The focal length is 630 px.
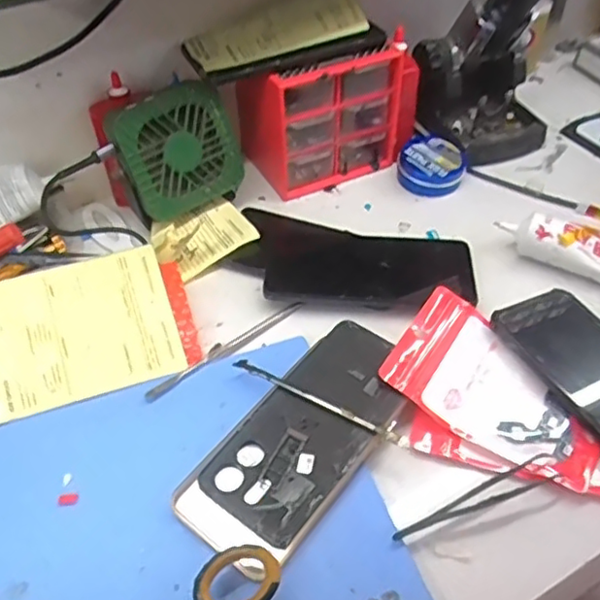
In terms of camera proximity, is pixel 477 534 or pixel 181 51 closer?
pixel 477 534

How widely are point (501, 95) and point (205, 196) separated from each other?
338 mm

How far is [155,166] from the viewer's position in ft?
1.755

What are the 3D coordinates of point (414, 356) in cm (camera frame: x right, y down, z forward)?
(8.1, 4.0, 45.0)

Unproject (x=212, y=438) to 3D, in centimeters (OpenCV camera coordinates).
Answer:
(-5.9, 9.3, 42.3)

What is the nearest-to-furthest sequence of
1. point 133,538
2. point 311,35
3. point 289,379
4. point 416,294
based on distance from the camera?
point 133,538 < point 289,379 < point 416,294 < point 311,35

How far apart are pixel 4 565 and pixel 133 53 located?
1.344ft

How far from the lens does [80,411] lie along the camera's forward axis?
1.431 feet

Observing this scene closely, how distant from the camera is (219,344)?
18.49 inches

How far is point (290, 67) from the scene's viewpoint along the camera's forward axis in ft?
1.788

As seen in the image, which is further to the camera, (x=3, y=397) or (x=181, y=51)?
(x=181, y=51)

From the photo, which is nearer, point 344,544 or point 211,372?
point 344,544

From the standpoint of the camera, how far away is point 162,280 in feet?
1.613

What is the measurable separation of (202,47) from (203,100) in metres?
0.049

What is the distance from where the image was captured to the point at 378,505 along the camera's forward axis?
38.9 cm

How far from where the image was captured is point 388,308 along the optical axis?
1.617 feet

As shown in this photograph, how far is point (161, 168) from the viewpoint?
53.7 cm

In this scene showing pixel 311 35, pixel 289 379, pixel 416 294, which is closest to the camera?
pixel 289 379

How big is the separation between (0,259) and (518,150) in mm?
498

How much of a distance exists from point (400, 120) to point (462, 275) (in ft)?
0.610

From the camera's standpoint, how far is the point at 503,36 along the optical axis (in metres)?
0.618

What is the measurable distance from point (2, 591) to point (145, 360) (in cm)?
16.9

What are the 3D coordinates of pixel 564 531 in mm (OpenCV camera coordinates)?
(160, 140, 383)
